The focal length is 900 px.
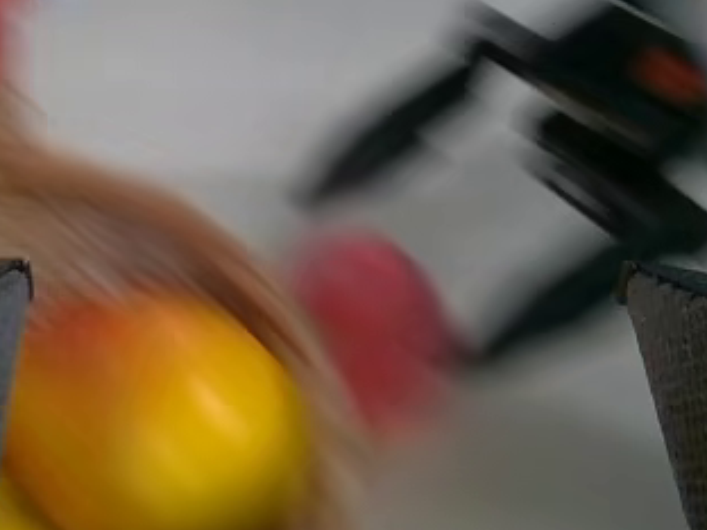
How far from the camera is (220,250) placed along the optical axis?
8.54 inches

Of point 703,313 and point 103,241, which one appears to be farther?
point 103,241

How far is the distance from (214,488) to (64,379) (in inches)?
1.79

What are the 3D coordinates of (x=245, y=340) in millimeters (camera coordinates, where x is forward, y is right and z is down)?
(193, -23, 16)

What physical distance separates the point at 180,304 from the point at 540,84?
12.6 centimetres

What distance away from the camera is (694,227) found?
23.2 cm

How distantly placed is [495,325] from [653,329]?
151 mm

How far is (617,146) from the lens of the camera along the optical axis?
245 millimetres

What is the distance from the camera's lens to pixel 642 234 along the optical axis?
0.235 metres

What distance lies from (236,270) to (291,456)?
5.4 centimetres

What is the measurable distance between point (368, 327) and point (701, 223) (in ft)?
0.295

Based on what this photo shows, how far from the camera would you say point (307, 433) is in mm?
178

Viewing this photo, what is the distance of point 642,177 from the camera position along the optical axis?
241mm

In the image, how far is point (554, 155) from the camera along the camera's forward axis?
0.862 ft

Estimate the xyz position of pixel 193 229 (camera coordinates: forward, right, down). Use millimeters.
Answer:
(223, -40, -9)

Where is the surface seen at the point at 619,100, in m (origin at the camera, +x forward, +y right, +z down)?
(0.242, 0.069, -0.043)

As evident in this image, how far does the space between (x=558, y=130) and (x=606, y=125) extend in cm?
1.8

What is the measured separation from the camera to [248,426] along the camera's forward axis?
17.3 cm

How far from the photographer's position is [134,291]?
0.240 metres
